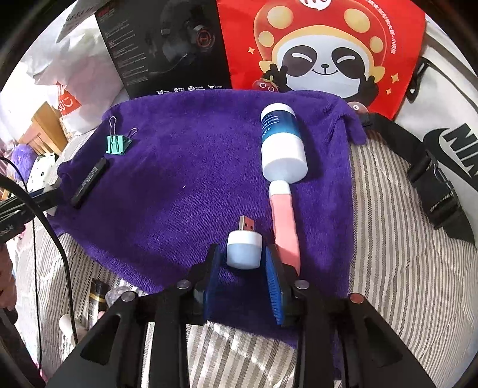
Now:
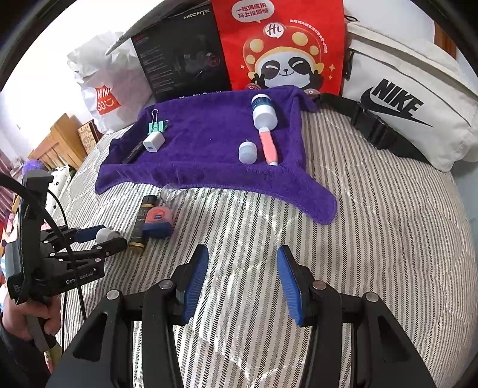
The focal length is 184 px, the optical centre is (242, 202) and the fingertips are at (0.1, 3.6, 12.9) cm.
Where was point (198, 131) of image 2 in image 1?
[170, 160]
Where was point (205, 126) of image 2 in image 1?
[181, 151]
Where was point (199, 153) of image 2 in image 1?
[166, 216]
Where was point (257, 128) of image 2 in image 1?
[267, 180]
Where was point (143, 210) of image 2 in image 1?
[93, 305]
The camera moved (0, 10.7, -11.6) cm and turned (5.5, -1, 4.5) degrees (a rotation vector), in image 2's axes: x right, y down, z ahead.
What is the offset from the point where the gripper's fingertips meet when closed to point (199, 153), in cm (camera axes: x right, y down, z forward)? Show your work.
Same point in image 1: (166, 216)
Lens distortion: small
Without the rotation = (166, 216) rotated by (-5.5, 1, -4.5) degrees = (171, 240)
Disparity in y = 240 - 153 = 87 px
Pixels from centre = 240 - 202 = 38 px
Depth = (focal length * move down - pixels from centre * move ahead) / disparity = (184 * 10.7 - 38 * (-11.6)) / 87 = (1968.8 - (-440.8)) / 87 = 2409.6 / 87 = 27.7 cm
Right of the camera ≈ -6.9 cm
Down from the camera ≈ -7.8 cm
Offset = (right, down, depth) - fingertips = (-6.9, -7.8, 27.7) - (0.1, 3.6, 12.9) = (-7.0, -11.4, 14.8) cm
Is that point where the fingertips would close? no
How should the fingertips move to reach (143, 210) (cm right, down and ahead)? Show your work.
Same point in image 1: (93, 305)
Lens distortion: too large to triangulate
Depth ≈ 21.8 cm
Right of the camera ≈ -13.2 cm
Down from the camera ≈ 1.1 cm
Offset = (right, down, depth) - fingertips = (-13.2, 1.1, 21.8) - (0.1, 3.6, 12.9) = (-13.3, -2.5, 8.9) cm
Is that point where the fingertips would close? no
